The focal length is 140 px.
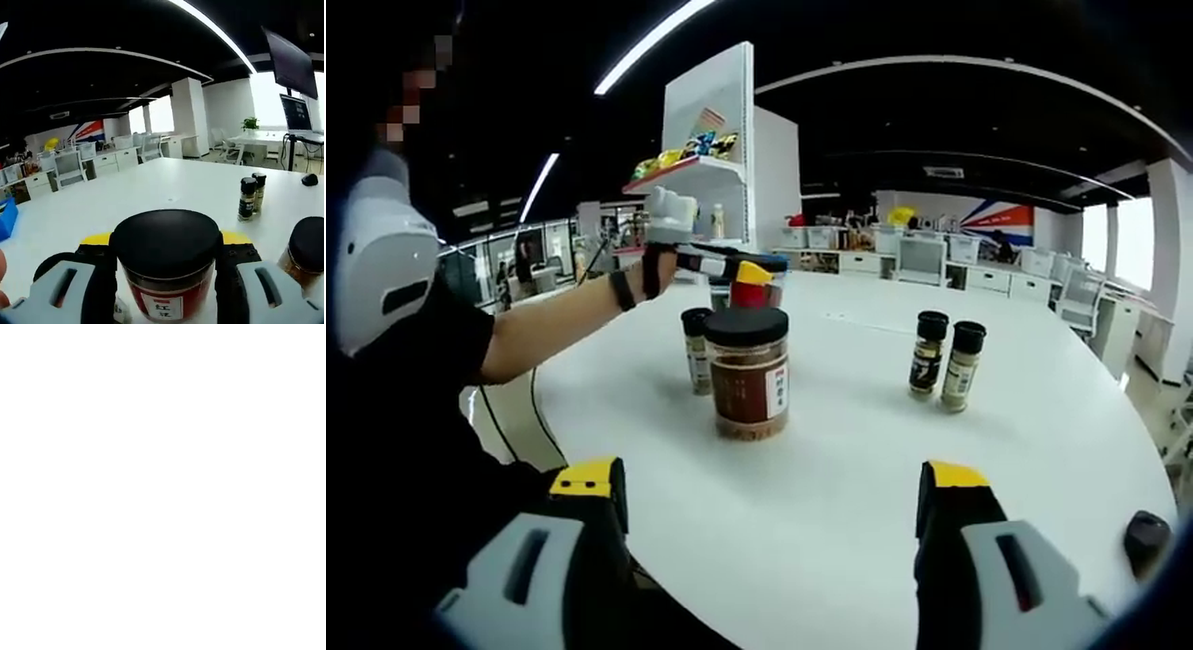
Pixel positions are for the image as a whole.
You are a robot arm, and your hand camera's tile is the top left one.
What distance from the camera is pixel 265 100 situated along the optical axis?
10.695 ft

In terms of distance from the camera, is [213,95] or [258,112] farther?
[213,95]

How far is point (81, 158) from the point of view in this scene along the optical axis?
1.928 m

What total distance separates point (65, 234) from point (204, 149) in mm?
4357

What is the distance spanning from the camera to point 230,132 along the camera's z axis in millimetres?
4430

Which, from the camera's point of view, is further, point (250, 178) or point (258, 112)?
point (258, 112)

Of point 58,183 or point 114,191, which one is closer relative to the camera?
point 114,191

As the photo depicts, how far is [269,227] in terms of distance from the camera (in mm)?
242

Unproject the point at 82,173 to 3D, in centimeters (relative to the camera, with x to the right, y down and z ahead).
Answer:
(-119.8, 16.3, 191.7)

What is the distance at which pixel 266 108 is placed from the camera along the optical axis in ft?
10.848

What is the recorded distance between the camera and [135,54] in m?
2.279

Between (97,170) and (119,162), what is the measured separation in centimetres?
40.4

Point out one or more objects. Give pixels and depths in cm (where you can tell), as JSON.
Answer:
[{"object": "red label", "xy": [166, 307]}, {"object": "black lid", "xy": [311, 251]}, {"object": "white desk", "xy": [147, 192], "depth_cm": 56.3}]

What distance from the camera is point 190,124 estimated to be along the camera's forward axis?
4.104m

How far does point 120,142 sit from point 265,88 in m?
4.416

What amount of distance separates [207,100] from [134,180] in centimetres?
505.6

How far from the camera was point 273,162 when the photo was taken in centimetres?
272.4

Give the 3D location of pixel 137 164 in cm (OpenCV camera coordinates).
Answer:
(-44.5, 4.2, 255.6)
